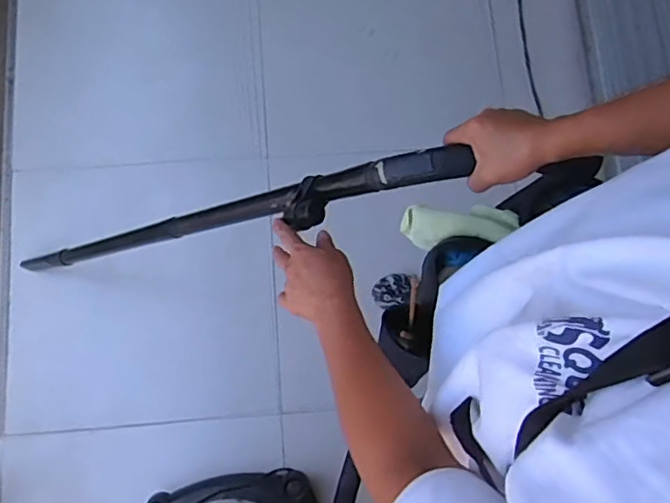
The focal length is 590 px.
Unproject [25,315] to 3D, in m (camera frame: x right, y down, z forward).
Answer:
(-0.693, 0.143, 1.323)

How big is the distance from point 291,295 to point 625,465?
1.384ft

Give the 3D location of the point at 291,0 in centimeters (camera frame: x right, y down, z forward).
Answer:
(-12.4, -70.7, 166.3)

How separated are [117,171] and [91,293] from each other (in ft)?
0.933

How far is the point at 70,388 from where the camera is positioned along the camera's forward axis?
1.292m

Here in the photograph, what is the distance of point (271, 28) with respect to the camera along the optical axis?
5.463ft

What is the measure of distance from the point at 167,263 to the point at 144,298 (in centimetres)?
9.6

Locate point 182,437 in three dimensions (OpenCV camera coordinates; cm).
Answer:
(-33.9, 41.3, 131.2)

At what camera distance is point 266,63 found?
5.571 feet

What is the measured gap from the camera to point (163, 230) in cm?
92.9

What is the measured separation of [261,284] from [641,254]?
110.4 centimetres

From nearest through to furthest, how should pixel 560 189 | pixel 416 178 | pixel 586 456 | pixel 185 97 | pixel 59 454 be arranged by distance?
pixel 586 456 → pixel 416 178 → pixel 560 189 → pixel 59 454 → pixel 185 97

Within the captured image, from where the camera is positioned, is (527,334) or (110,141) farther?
(110,141)

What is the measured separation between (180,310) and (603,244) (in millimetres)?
1157

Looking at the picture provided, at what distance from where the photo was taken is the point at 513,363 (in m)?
0.336

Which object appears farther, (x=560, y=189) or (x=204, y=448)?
(x=204, y=448)

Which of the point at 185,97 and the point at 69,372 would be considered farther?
the point at 185,97

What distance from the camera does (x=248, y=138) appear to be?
1454 millimetres

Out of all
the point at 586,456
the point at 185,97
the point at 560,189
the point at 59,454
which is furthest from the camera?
the point at 185,97

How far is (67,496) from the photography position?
49.72 inches

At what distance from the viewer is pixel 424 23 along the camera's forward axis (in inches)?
65.64

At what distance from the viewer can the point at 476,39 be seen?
5.490 ft

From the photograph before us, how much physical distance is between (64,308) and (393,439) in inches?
43.64
